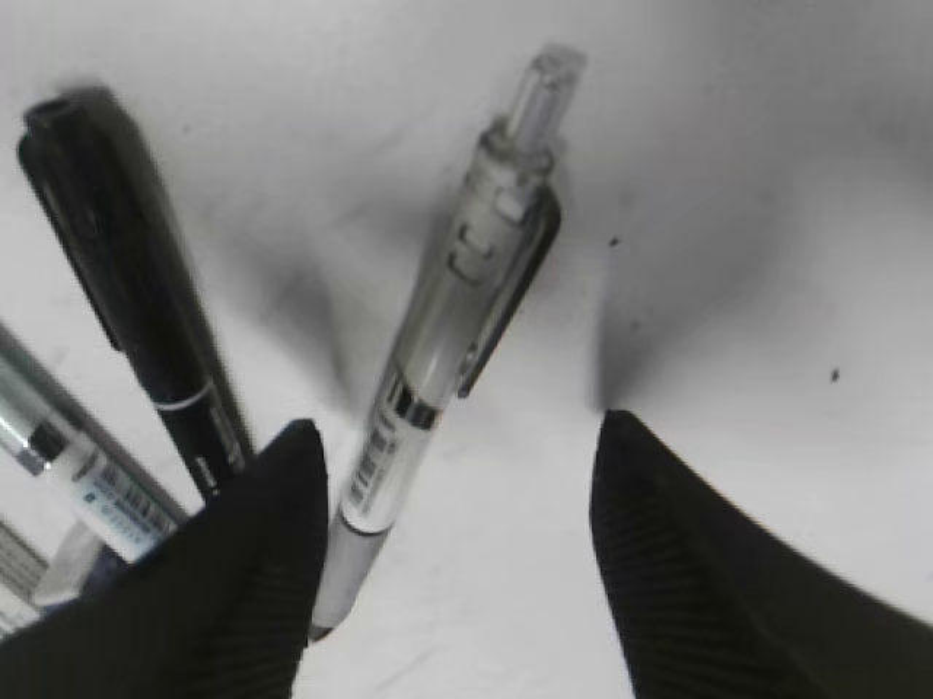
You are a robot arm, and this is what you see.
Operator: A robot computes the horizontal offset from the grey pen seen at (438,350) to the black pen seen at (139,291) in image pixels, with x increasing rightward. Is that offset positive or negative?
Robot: negative
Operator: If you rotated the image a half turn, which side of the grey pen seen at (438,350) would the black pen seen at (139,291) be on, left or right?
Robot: right
